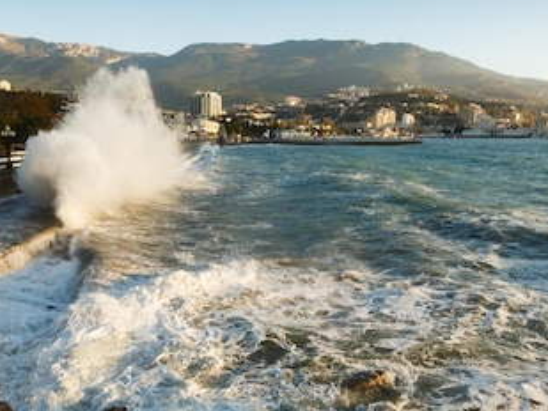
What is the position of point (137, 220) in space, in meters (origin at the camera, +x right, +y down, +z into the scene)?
(-5.26, 0.57, 20.14)

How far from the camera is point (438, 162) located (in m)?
59.9

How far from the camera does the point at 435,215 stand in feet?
71.8

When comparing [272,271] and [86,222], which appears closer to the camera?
[272,271]

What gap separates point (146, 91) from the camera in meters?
39.7

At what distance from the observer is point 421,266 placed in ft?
45.9

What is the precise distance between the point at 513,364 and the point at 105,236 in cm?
1238

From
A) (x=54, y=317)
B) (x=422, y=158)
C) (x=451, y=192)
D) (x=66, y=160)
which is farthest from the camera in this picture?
(x=422, y=158)

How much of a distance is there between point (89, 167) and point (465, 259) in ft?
52.2

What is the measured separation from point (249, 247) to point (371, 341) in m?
7.25

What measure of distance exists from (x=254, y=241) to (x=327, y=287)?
5.01 metres

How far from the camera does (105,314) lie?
978cm

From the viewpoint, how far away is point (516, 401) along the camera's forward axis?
289 inches

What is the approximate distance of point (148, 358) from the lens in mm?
8290

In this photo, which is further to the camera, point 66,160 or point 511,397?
point 66,160

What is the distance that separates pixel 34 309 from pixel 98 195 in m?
13.2

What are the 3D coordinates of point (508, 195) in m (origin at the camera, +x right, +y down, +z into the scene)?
(12.06, -0.54, 28.56)

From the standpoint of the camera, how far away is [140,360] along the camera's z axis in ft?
27.0

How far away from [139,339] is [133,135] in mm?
29081

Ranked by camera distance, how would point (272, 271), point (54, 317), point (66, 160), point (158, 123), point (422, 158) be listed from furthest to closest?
point (422, 158) > point (158, 123) > point (66, 160) > point (272, 271) > point (54, 317)

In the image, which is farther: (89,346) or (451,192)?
(451,192)

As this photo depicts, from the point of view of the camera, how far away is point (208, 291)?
1148 centimetres

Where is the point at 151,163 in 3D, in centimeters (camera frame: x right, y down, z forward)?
(-844, -287, 3596)
